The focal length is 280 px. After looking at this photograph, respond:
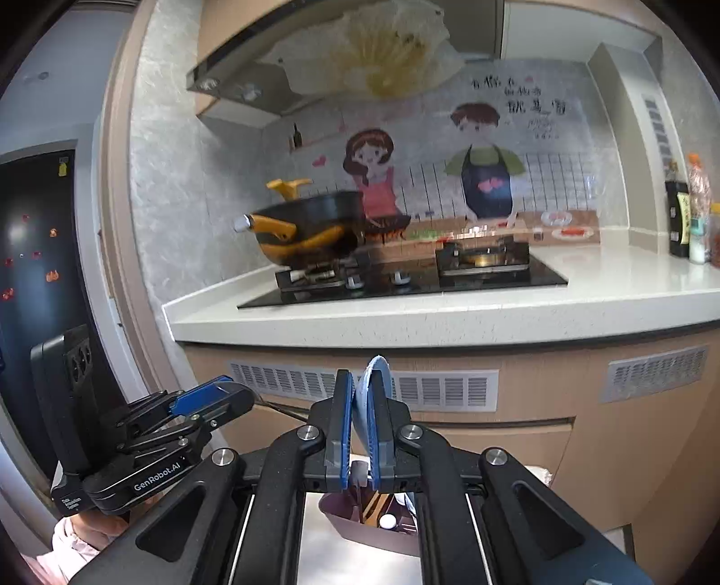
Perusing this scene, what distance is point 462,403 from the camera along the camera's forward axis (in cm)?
40.8

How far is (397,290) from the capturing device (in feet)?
1.606

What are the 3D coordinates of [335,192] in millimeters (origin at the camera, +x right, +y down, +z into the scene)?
(-55, -262, 606)

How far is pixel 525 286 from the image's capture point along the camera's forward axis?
37.6 centimetres

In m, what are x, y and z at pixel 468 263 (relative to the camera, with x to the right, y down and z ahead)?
(0.239, -0.091, 0.567)

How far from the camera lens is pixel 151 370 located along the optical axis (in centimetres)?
59.1

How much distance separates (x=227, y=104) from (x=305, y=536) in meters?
1.201

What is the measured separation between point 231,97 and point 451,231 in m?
0.884

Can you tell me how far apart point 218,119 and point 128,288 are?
2.303 feet

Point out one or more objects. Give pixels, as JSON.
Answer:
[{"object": "grey-blue spoon", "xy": [367, 396]}]

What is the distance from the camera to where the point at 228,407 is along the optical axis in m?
0.166

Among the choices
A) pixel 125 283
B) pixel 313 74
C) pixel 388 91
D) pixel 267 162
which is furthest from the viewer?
pixel 267 162

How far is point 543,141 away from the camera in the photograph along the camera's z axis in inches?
24.71

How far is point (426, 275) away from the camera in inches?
22.44

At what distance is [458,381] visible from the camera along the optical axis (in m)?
0.400

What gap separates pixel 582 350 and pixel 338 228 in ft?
1.829

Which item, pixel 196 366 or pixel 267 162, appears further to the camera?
pixel 267 162

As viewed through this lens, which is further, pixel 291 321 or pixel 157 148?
pixel 157 148
